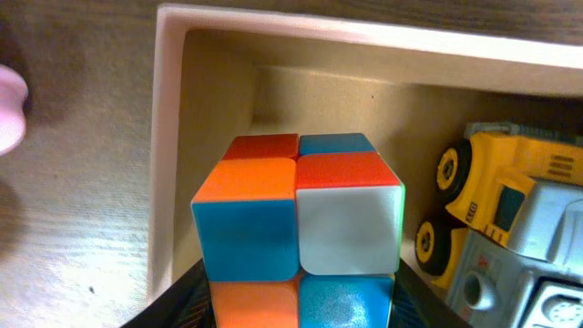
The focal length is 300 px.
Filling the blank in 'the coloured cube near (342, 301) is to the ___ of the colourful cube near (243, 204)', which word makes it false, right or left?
left
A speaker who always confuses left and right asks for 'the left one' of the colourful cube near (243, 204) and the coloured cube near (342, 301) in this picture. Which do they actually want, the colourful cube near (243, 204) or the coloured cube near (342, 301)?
the coloured cube
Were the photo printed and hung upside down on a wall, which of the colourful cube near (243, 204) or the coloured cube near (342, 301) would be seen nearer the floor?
the colourful cube
